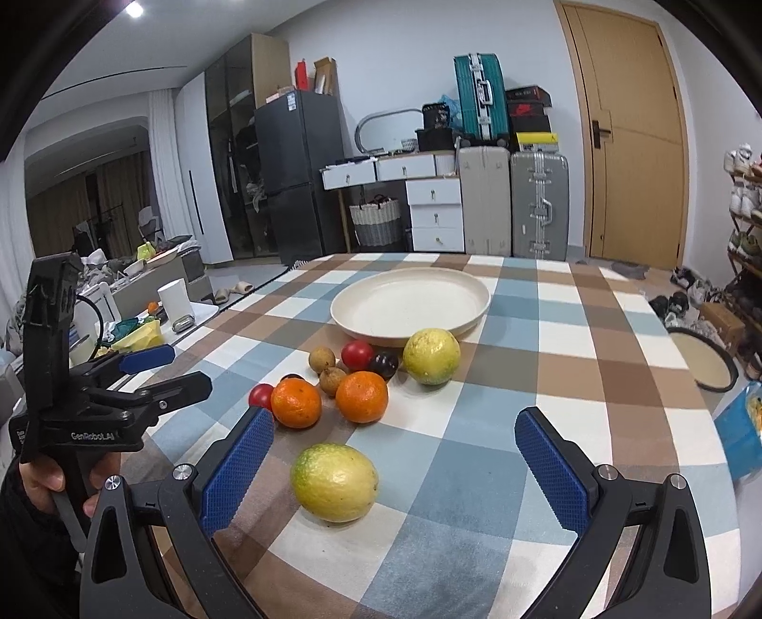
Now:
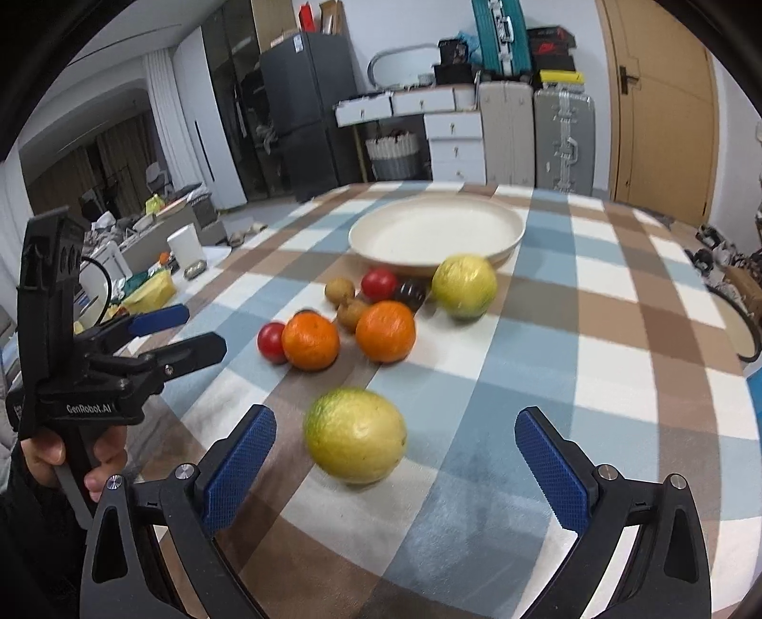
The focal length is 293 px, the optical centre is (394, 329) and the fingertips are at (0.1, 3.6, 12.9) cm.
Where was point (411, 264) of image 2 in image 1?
[386, 336]
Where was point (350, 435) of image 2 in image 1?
[330, 480]
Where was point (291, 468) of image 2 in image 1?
[279, 511]
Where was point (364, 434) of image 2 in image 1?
[342, 479]
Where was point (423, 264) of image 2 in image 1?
[396, 336]
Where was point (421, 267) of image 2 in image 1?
[395, 339]
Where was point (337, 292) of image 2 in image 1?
[320, 360]
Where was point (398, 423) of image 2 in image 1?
[371, 472]
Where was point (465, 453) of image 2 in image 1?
[430, 499]
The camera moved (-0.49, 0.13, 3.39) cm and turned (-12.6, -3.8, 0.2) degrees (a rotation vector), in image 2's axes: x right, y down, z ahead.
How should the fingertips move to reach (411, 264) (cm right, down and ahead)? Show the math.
Match in image 1: (386, 336)
Lens distortion: small
With the camera's turn undone = (386, 336) rotated by (12.6, 3.8, -0.2) degrees = (405, 271)
Parallax in y = 271 − 264 = 7 px, too small to triangulate
Depth by eye ≈ 26.6 cm
Right of the camera = (x − centre x) × depth ÷ focal length = (411 − 394) × 26.6 ÷ 293 = 1.5 cm
Down from the camera = (y − centre y) × depth ÷ focal length = (264 − 329) × 26.6 ÷ 293 = -5.9 cm
Offset = (right, down, depth) − fingertips = (1.5, -5.9, 26.6) − (0.1, 3.6, 12.9) = (1.4, -9.5, 13.7) cm
Between the fingers? no
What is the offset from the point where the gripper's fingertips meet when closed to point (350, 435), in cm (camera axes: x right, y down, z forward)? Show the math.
Match in image 1: (330, 480)
Lens distortion: too large to triangulate
Depth by eye ≈ 12.9 cm
Right of the camera ≈ -2.1 cm
Down from the camera ≈ 5.0 cm
Offset = (right, down, depth) − fingertips = (-2.1, 5.0, 12.9) − (0.1, 3.6, 12.9) = (-2.2, 1.4, 0.0) cm
Between the fingers? maybe
